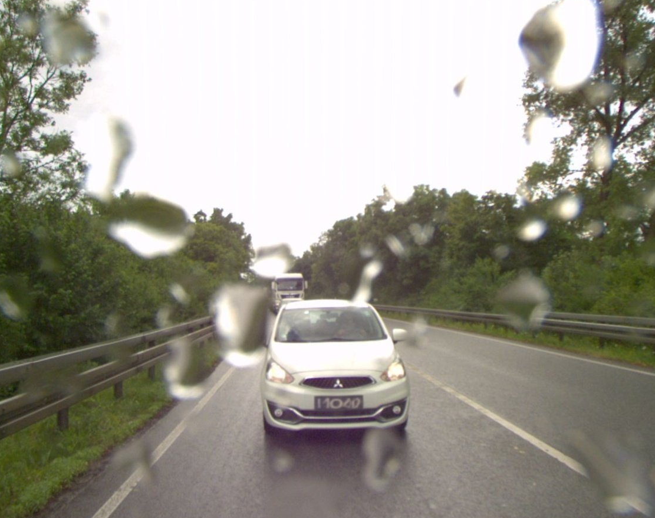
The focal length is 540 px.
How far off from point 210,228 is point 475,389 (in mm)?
44596

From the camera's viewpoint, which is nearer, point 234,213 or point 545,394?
point 545,394

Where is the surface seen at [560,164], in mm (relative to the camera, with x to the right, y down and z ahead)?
(13751, -5465, 33837)

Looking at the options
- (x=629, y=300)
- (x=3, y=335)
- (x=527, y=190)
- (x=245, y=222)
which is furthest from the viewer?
(x=245, y=222)

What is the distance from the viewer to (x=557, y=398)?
27.0 ft

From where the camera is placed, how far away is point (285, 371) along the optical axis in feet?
19.0

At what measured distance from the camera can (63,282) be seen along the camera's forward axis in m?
10.6

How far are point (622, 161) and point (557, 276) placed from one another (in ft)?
47.3

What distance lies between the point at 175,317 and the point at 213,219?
42.8 meters

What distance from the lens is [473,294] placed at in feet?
84.7

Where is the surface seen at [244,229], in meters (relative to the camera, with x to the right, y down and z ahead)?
(-11.69, -3.85, 72.76)

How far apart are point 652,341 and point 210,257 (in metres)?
46.6

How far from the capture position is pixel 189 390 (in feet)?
29.8

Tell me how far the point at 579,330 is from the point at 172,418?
1109 cm

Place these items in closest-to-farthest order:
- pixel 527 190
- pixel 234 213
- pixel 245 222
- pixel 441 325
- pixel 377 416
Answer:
pixel 377 416 → pixel 441 325 → pixel 527 190 → pixel 234 213 → pixel 245 222

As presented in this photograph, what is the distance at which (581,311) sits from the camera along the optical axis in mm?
17560

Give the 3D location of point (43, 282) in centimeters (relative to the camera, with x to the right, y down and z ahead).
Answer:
(-586, 49, 1061)

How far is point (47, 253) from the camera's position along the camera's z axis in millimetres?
10445

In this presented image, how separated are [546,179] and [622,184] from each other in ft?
15.7

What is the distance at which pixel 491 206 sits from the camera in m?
36.4

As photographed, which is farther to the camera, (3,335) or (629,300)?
(629,300)

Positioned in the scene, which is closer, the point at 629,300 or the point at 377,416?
the point at 377,416

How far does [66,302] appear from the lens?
9952 mm
